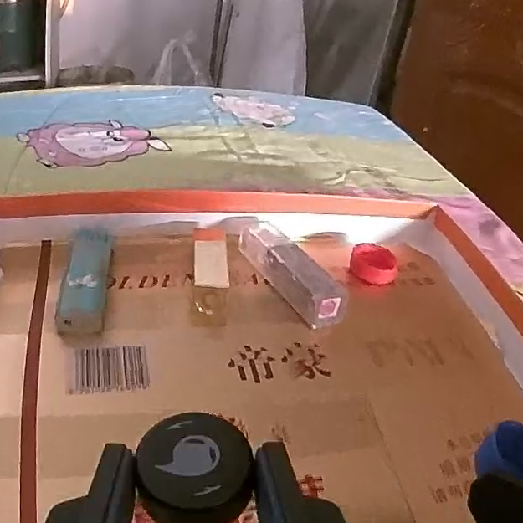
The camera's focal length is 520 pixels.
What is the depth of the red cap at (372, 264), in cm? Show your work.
True size: about 3.2 cm
Edge pixels: (348, 258), (399, 272)
Apparent size = sqrt((399 - 348)^2 + (272 - 258)^2) = 53 px
Depth = focal length * true size / apparent size = 520 * 3.2 / 53 = 31.4 cm
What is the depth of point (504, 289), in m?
0.265
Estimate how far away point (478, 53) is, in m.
0.727
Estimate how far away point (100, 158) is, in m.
0.394
